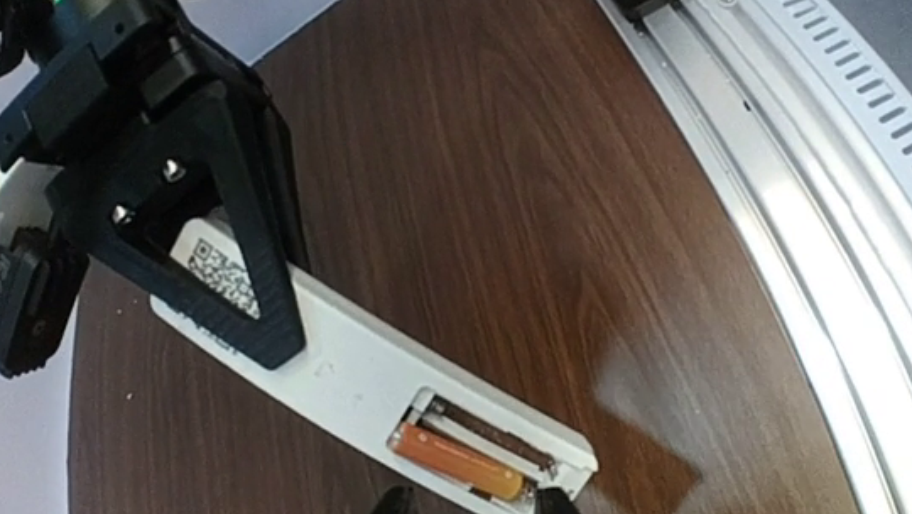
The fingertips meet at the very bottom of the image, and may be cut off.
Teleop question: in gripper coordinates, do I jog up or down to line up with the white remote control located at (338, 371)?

Down.

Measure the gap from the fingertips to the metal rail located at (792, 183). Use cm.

Approximately 24.9 centimetres.

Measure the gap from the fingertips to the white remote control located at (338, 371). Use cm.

Approximately 7.7 centimetres.

